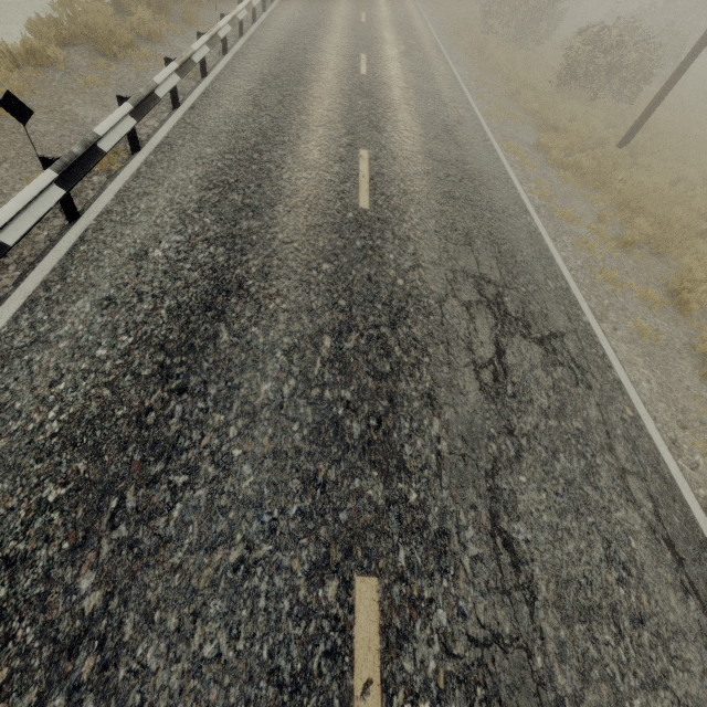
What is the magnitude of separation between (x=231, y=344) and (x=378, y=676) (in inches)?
117

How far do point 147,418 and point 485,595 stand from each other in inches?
123

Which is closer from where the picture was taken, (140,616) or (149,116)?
(140,616)

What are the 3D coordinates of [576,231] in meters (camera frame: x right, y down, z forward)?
(4.77, -2.62, 7.58)

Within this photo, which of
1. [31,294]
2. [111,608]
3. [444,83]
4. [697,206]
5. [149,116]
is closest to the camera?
[111,608]

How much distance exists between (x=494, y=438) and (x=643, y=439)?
2051 mm

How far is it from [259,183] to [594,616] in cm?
659

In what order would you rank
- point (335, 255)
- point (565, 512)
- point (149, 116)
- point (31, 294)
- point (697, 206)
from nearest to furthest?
point (565, 512) < point (31, 294) < point (335, 255) < point (149, 116) < point (697, 206)

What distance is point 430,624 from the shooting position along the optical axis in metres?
2.54

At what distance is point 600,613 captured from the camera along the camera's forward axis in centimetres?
285

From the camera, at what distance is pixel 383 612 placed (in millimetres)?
2529

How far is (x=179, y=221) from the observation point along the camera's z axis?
4.78 m

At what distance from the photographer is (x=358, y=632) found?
7.97ft

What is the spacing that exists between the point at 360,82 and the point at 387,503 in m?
11.2

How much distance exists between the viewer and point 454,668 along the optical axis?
7.95 ft

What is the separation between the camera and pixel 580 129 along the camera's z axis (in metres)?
10.7

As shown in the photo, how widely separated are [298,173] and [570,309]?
4.98 m

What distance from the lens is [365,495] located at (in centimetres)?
300

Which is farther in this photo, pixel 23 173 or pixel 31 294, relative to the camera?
pixel 23 173

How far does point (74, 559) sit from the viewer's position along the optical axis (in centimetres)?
239

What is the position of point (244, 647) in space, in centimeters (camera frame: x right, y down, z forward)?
(-70, 189, 227)

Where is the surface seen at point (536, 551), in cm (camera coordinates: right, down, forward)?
(157, 170, 303)

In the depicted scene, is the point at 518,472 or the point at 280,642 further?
the point at 518,472
